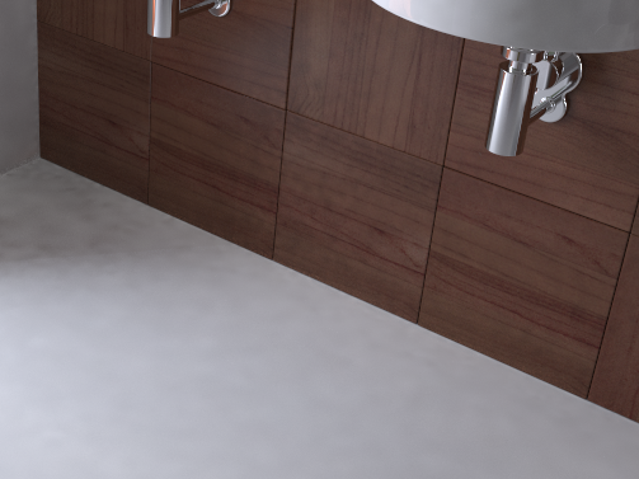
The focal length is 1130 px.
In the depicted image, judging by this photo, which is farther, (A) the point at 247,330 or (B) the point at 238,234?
(B) the point at 238,234

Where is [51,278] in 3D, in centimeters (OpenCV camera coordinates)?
(-49, 7, 204)

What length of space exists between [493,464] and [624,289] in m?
0.34

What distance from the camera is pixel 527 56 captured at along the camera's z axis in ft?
4.95

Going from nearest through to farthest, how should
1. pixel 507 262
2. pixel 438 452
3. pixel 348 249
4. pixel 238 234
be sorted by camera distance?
pixel 438 452 < pixel 507 262 < pixel 348 249 < pixel 238 234

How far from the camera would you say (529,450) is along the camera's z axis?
5.80 ft

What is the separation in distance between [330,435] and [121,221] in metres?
0.72

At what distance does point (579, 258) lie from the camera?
5.88ft

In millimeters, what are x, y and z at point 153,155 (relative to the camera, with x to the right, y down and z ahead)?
(-333, -168, 2235)

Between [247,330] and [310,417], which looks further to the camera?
[247,330]

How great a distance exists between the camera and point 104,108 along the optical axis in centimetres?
226

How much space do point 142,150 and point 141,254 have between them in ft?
0.77

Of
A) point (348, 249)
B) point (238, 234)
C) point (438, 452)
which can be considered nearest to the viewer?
point (438, 452)

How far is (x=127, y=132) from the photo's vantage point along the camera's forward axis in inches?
88.7

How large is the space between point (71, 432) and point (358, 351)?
52cm

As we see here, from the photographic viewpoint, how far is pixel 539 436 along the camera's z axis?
1.80 metres

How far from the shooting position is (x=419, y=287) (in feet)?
6.53

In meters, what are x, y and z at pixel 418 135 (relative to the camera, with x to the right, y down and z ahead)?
(0.16, -0.17, 1.87)

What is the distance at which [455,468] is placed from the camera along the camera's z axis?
172cm

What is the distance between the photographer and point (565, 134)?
5.65ft

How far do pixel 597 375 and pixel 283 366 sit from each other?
1.66 ft

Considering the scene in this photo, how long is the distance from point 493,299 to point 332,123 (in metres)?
0.40

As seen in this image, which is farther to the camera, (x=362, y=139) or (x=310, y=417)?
(x=362, y=139)
